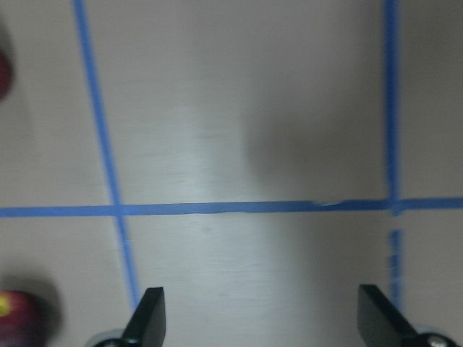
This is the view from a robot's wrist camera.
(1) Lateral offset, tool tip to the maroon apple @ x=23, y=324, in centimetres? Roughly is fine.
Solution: Approximately 22 centimetres left.
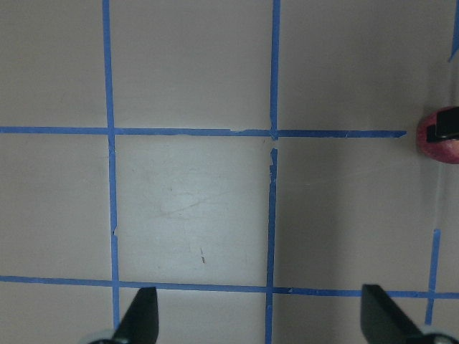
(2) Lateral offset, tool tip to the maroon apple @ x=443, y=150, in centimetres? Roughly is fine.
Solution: Approximately 26 centimetres right.
